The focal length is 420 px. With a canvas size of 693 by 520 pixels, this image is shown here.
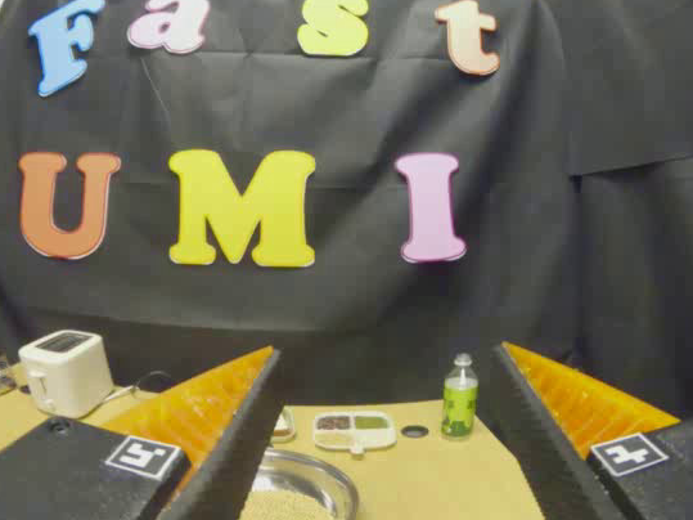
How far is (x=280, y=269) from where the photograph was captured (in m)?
1.027

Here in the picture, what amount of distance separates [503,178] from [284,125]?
2.060 feet

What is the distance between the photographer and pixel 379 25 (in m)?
1.008

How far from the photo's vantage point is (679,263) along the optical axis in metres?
0.697

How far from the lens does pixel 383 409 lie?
0.892 m

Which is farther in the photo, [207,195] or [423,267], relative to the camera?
[423,267]

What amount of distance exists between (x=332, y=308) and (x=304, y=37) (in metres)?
0.819

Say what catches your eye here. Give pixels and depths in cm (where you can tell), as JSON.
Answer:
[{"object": "small divided dish", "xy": [354, 429], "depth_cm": 78.6}, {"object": "round silver pot", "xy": [289, 518]}, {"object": "green bottle", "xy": [460, 395], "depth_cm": 70.4}]

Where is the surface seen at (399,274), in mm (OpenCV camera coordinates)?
(134, 45, 1061)

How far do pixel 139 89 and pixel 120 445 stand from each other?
111.6 cm

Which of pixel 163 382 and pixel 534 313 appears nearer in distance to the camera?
pixel 163 382

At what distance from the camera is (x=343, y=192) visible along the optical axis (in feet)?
3.387

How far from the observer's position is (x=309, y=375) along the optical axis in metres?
1.042

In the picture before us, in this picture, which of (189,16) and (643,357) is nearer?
(643,357)

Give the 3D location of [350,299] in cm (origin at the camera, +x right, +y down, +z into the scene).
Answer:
(0.9, 11.4, 104.6)

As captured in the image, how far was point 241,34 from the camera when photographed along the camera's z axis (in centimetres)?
95.0

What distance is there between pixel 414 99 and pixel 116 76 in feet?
2.751

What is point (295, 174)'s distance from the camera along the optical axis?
3.305ft
